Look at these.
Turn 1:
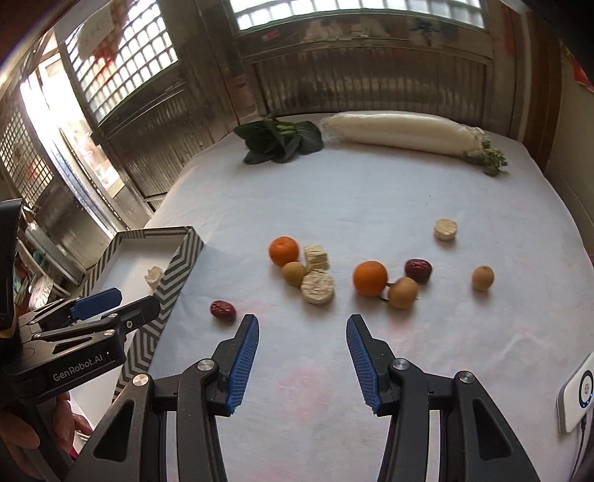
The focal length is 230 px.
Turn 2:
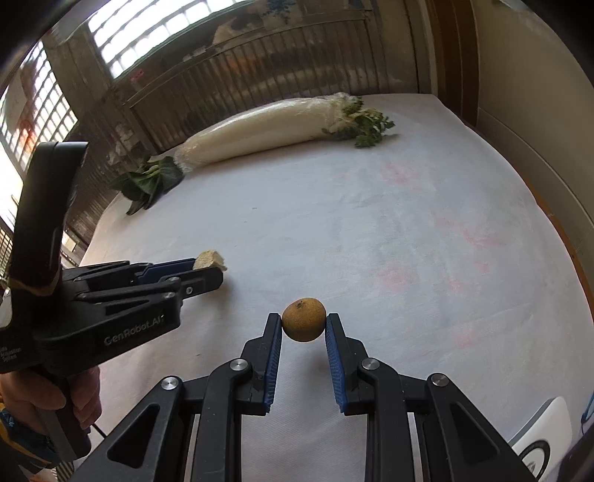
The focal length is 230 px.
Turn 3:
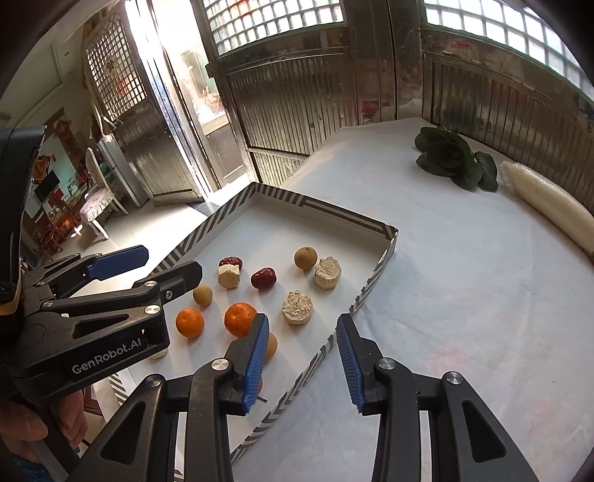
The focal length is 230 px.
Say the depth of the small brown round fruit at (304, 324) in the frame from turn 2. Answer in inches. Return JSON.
{"result_in": 4.5}
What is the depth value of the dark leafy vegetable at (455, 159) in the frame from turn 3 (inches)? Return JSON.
{"result_in": 12.1}
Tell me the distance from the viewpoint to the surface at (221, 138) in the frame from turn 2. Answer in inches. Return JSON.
{"result_in": 11.7}
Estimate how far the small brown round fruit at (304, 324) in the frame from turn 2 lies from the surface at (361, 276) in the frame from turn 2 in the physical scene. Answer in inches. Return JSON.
{"result_in": 2.7}
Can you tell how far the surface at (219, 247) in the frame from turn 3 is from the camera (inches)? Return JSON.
{"result_in": 11.9}
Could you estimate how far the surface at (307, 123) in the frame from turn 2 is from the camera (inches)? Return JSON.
{"result_in": 10.5}
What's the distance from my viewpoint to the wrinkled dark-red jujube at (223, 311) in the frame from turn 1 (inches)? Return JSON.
{"result_in": 8.4}
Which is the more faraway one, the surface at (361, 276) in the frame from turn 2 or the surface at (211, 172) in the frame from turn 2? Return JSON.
{"result": "surface at (211, 172) in the frame from turn 2"}
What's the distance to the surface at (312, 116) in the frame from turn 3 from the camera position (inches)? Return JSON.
{"result_in": 27.0}
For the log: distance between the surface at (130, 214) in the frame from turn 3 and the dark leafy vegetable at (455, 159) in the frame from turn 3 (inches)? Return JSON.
{"result_in": 116.9}
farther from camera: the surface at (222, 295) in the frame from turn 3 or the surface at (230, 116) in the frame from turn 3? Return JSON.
{"result": "surface at (230, 116) in the frame from turn 3"}
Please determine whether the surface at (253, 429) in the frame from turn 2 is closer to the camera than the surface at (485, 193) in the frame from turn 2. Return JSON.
{"result": true}
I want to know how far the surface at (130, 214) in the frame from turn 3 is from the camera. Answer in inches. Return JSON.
{"result_in": 84.7}
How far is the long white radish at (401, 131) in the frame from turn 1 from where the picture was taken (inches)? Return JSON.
{"result_in": 12.3}
